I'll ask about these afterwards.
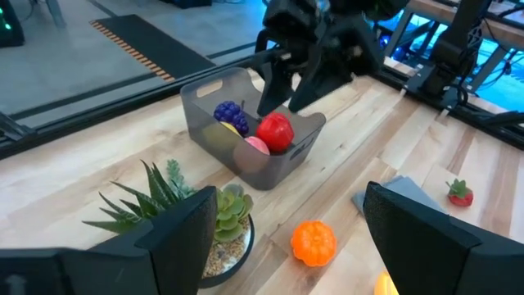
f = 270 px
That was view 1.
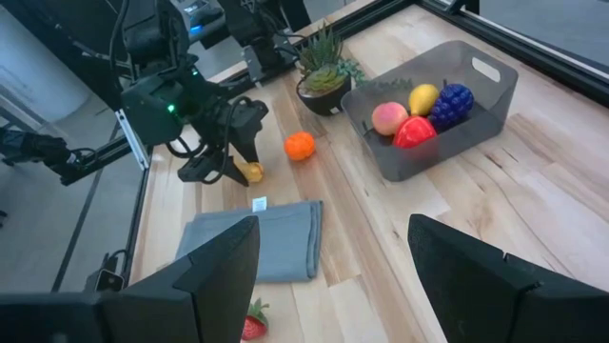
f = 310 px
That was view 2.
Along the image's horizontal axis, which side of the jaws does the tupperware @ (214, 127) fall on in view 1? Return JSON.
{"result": "left"}
